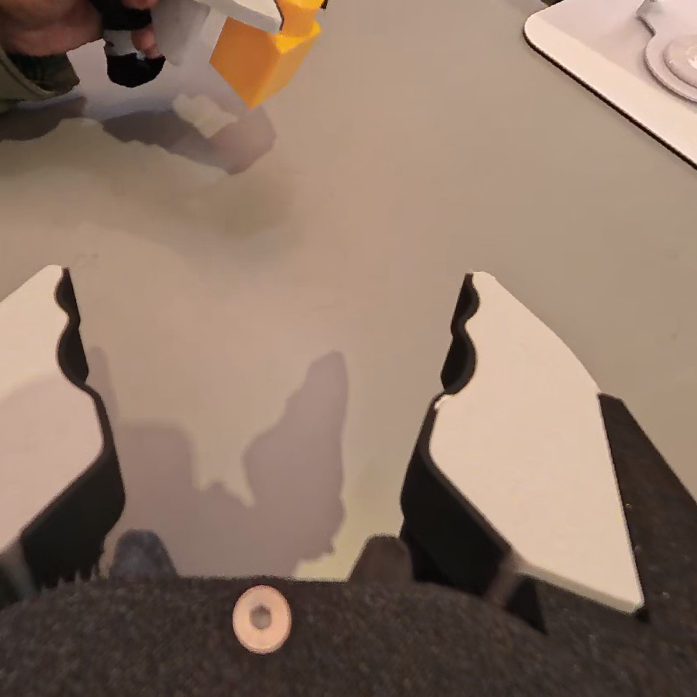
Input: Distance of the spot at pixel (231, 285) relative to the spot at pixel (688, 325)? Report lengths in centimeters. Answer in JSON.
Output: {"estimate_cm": 25.0}
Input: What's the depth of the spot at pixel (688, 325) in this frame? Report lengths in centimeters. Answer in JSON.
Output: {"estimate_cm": 29.3}
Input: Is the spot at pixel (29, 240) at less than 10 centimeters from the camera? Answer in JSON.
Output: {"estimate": false}
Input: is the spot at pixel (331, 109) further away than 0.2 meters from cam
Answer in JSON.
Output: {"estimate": true}
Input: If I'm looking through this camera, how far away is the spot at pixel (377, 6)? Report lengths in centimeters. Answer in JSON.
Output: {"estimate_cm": 36.2}
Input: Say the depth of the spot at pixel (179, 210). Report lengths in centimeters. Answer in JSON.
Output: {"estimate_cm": 26.2}
